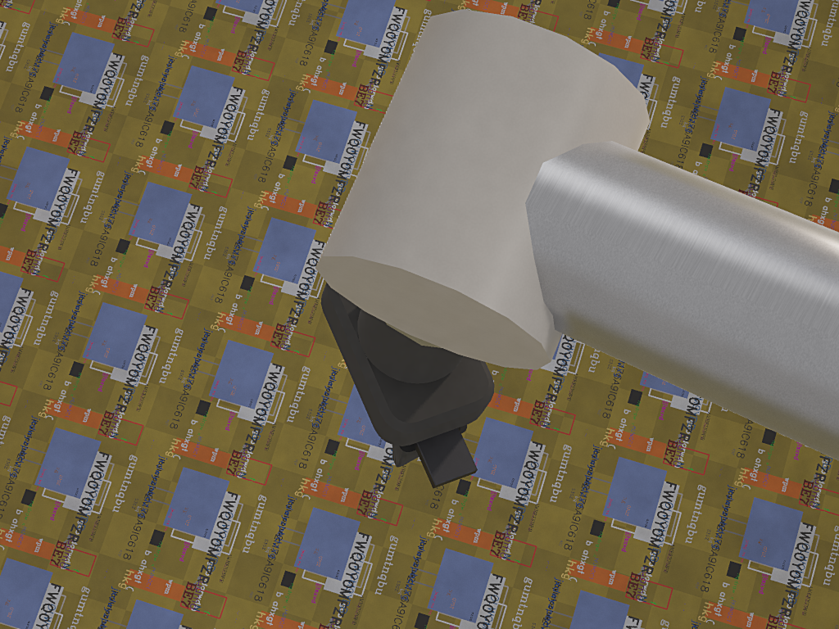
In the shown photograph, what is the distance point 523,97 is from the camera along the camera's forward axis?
23.99 inches

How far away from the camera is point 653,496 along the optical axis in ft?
6.063

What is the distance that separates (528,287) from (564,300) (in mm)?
14

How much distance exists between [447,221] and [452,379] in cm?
18.5

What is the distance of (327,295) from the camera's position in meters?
0.782

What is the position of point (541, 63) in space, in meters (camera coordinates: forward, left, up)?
(0.613, -0.045, 0.092)

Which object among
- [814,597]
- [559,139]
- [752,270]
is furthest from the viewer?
[814,597]

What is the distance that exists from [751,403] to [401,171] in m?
0.151

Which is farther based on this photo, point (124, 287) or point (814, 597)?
point (124, 287)

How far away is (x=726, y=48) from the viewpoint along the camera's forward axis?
6.515 ft

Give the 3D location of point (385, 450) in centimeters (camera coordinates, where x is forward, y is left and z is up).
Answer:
(187.3, 3.8, -15.2)

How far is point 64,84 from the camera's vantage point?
6.582 feet

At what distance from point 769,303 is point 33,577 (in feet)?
4.678

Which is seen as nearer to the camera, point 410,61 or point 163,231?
point 410,61

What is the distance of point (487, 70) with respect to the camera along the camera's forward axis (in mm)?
613

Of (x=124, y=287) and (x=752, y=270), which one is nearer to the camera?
(x=752, y=270)

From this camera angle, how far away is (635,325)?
0.592 metres

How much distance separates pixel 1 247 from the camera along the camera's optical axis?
6.412 ft

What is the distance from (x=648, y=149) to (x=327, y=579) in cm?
62.1

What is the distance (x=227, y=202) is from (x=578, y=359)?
1.475 feet

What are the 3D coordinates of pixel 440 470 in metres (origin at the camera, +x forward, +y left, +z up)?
(0.780, -0.010, -0.073)

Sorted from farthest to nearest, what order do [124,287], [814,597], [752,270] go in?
[124,287], [814,597], [752,270]

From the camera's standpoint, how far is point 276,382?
189.9 cm
